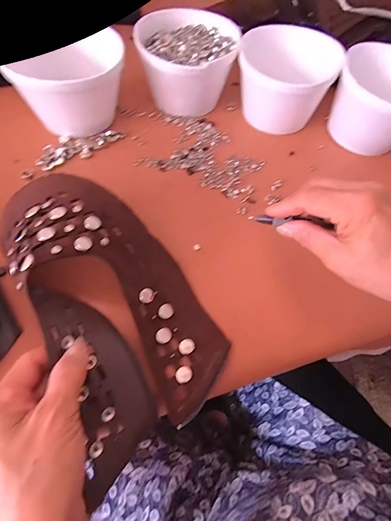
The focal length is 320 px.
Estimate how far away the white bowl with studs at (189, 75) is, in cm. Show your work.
Edges: (132, 34), (241, 34)
Physical size ≈ 14.0 cm
Size in the image = 241 - 132 = 109 px
Depth = focal length * physical size / size in the image = 320 * 14.0 / 109 = 41.1 cm
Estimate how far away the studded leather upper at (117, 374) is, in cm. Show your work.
Edges: (20, 188), (115, 480)
Physical size ≈ 24.7 cm
Size in the image = sqrt((115 - 20)^2 + (480 - 188)^2) = 307 px
Depth = focal length * physical size / size in the image = 320 * 24.7 / 307 = 25.7 cm
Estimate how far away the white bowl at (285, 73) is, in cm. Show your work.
Edges: (289, 24), (289, 134)
Physical size ≈ 13.8 cm
Size in the image = 134 - 24 = 110 px
Depth = focal length * physical size / size in the image = 320 * 13.8 / 110 = 40.1 cm
